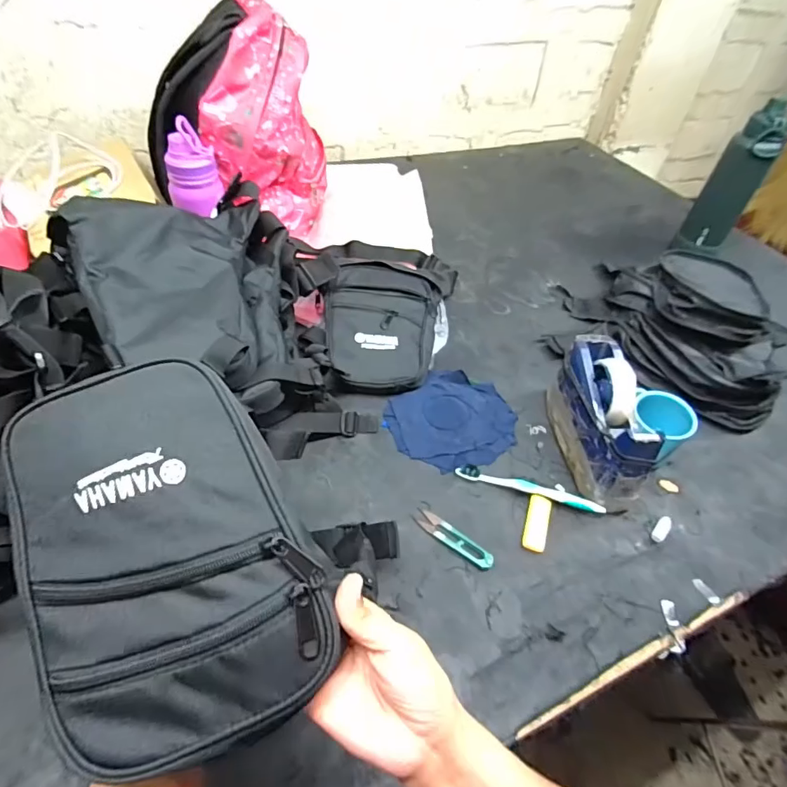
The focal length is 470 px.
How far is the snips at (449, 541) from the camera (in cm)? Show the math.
Edge pixels: (416, 512), (492, 567)
True span across the line of sight ≈ 10.7 cm
Span in the image = sqrt((492 - 416)^2 + (567 - 512)^2) = 94 px
Distance = focal length * true span / span in the image = 470 * 10.7 / 94 = 53.5 cm
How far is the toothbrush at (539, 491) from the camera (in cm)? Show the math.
Edge pixels: (456, 468), (604, 507)
True span across the line of sight ≈ 19.1 cm
Span in the image = sqrt((604 - 456)^2 + (507 - 468)^2) = 153 px
Distance = focal length * true span / span in the image = 470 * 19.1 / 153 = 58.7 cm
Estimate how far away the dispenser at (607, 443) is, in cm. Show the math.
Edge pixels: (569, 344), (634, 496)
True span across the line of sight ≈ 21.2 cm
Span in the image = sqrt((634 - 569)^2 + (496 - 344)^2) = 165 px
Distance = focal length * true span / span in the image = 470 * 21.2 / 165 = 60.4 cm
